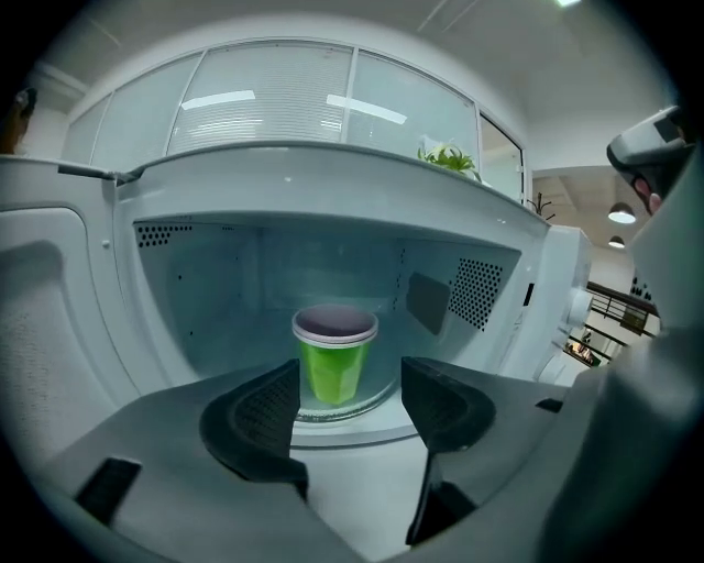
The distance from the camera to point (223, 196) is 68 millimeters.
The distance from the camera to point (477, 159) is 1052 millimeters.
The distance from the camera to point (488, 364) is 131 millimeters.
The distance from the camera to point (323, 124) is 769 millimeters.
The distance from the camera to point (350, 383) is 142 millimeters.
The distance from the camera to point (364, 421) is 155 millimeters.
